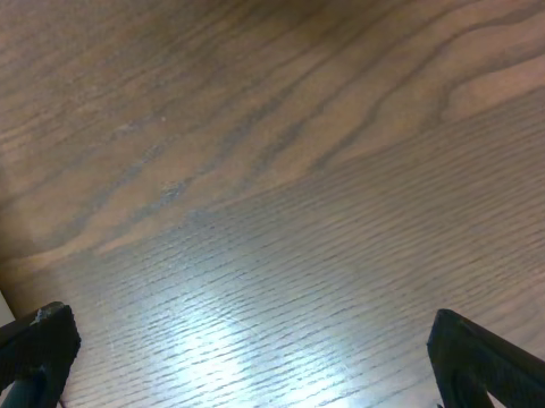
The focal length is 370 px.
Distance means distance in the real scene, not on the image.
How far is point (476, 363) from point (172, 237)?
17.7 centimetres

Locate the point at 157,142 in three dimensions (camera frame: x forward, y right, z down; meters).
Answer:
(0.212, -0.068, -0.036)

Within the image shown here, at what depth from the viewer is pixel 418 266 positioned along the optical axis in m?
0.227

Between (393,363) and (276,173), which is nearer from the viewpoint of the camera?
(276,173)

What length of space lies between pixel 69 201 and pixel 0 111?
6.6 cm

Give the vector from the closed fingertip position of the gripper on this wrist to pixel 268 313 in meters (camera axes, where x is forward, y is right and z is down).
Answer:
(0.137, 0.004, 0.034)

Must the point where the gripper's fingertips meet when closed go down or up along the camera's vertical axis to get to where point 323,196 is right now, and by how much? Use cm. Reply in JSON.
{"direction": "up", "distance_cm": 3.9}

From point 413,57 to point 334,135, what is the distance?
2.34 inches

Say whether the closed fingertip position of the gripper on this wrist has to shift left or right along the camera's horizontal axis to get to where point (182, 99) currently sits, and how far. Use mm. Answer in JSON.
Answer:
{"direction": "left", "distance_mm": 45}

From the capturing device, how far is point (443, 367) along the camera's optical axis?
0.093 m

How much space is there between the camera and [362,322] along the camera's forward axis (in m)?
0.233

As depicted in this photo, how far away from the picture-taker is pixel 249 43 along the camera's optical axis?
203mm

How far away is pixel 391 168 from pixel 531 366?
15.8 cm

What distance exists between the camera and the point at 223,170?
215 mm

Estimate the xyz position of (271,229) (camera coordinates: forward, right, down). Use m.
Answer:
(0.222, -0.001, 0.015)

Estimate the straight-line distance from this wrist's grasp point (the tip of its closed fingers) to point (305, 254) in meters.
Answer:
0.133

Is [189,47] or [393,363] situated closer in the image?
[189,47]

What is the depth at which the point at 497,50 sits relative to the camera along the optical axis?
0.206m

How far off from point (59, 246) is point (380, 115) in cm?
20.9

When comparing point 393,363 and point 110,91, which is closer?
point 110,91

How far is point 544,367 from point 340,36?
18.2cm

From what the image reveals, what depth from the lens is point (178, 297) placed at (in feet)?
0.750

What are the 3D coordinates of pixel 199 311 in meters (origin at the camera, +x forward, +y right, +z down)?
(0.230, -0.047, 0.068)

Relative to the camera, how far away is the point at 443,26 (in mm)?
204

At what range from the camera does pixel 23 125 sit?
0.684 ft
